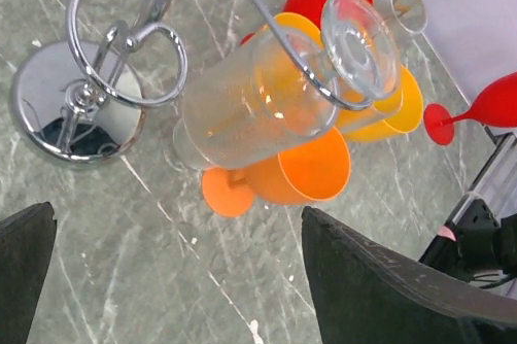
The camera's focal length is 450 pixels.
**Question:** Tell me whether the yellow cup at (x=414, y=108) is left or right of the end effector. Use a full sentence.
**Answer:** Measured against the claw, the yellow cup at (x=414, y=108) lies right.

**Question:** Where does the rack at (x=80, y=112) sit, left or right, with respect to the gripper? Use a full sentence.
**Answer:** To line up with the rack, the gripper must shift left.

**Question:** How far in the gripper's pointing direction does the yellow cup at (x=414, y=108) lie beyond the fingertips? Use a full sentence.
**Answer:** Moving straight along its axis, the tool tip reaches the level of the yellow cup at (x=414, y=108) after 0.283 m.

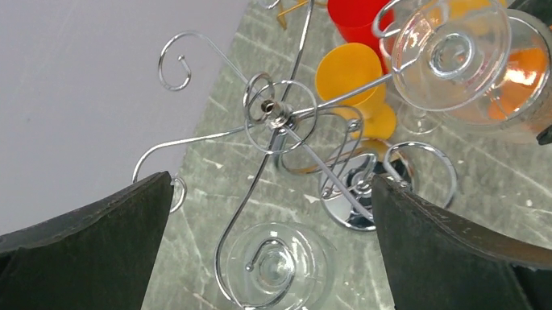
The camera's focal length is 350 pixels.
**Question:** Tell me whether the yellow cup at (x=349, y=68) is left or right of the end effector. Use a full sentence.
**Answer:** Measured against the claw, the yellow cup at (x=349, y=68) lies right.

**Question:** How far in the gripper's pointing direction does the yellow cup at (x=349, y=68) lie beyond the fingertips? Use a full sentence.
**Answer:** Moving straight along its axis, the tool tip reaches the level of the yellow cup at (x=349, y=68) after 0.288 m.

